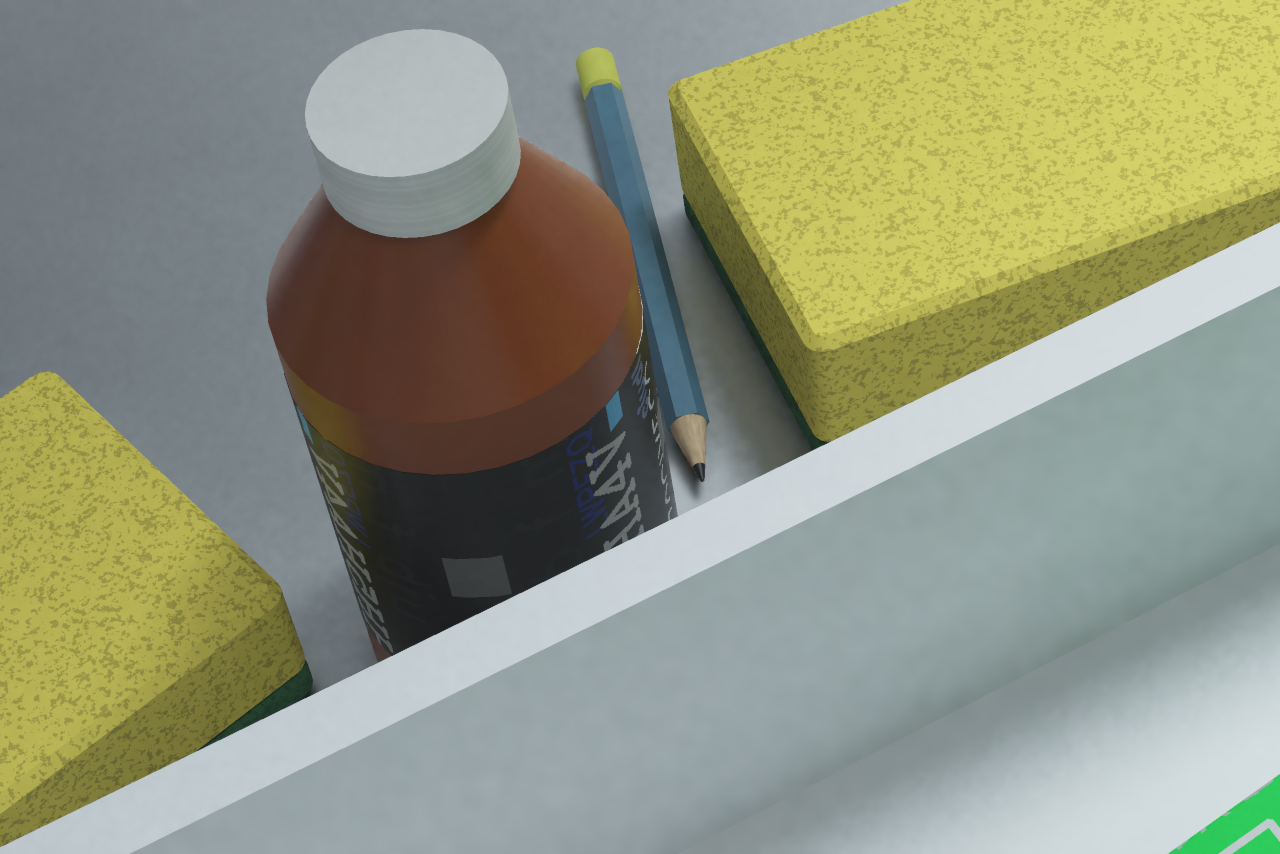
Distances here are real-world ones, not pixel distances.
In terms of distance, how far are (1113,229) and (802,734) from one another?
110mm

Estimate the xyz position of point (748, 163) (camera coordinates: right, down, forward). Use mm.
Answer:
(20, -48, 543)

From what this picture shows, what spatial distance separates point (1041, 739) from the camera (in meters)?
0.498

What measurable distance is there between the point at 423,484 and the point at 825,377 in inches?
3.72

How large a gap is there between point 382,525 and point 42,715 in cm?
6.9

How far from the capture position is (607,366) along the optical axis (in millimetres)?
454

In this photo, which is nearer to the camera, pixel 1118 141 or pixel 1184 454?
pixel 1184 454

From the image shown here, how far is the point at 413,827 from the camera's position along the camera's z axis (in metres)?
0.449

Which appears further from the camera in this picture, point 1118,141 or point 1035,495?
point 1118,141

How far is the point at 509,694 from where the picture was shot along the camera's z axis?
43.7 cm

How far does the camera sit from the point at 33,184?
24.05 inches

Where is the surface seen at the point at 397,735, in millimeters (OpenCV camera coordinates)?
(-35, 45, 431)

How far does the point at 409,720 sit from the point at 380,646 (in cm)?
8.4

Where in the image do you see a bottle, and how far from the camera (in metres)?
(460, 343), 0.440 metres

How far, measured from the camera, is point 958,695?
0.500 metres

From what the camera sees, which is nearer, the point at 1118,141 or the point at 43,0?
the point at 1118,141

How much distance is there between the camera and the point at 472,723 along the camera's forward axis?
438 millimetres

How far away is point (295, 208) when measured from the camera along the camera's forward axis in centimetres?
59.8
